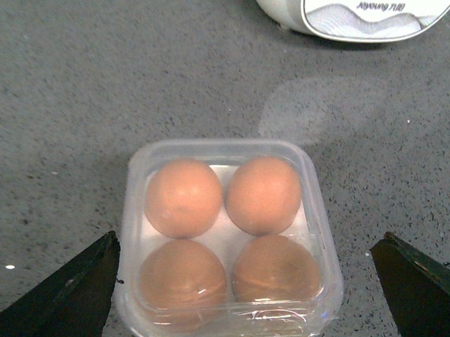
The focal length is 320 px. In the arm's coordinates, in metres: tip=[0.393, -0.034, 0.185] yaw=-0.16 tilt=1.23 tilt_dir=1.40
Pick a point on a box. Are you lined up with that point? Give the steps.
Box: pixel (285, 321)
Where the gripper would land, going straight down: (232, 295)
Gap right in the picture ≈ 0.021 m
Gap up in the picture ≈ -0.012 m
Picture right, in the arm's axes = (cos(yaw), sin(yaw)) = (cos(-0.16), sin(-0.16)) = (0.987, -0.159)
Picture up, in the arm's axes = (-sin(yaw), cos(yaw)) = (0.159, 0.987)
Move = gap right · picture right + gap up · picture up = 0.021 · (0.987, -0.159) + (-0.012) · (0.159, 0.987) = (0.019, -0.015) m
New position = tip + move = (0.393, -0.034) + (0.019, -0.015) = (0.412, -0.049) m
Distance to move = √(0.019² + (-0.015)²) = 0.024 m
Lined up (within 0.02 m)? 0.024 ≥ 0.02, so no
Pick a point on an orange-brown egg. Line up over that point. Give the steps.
Orange-brown egg: pixel (183, 192)
Where the gripper would land, going straight down: (232, 295)
Gap right in the picture ≈ -0.024 m
Gap up in the picture ≈ 0.040 m
Picture right, in the arm's axes = (cos(yaw), sin(yaw)) = (cos(-0.16), sin(-0.16)) = (0.987, -0.159)
Picture up, in the arm's axes = (-sin(yaw), cos(yaw)) = (0.159, 0.987)
Move = gap right · picture right + gap up · picture up = -0.024 · (0.987, -0.159) + 0.040 · (0.159, 0.987) = (-0.017, 0.043) m
New position = tip + move = (0.393, -0.034) + (-0.017, 0.043) = (0.376, 0.009) m
Distance to move = √((-0.017)² + 0.043²) = 0.046 m
Already lined up (within 0.02 m)? 0.046 ≥ 0.02, so no
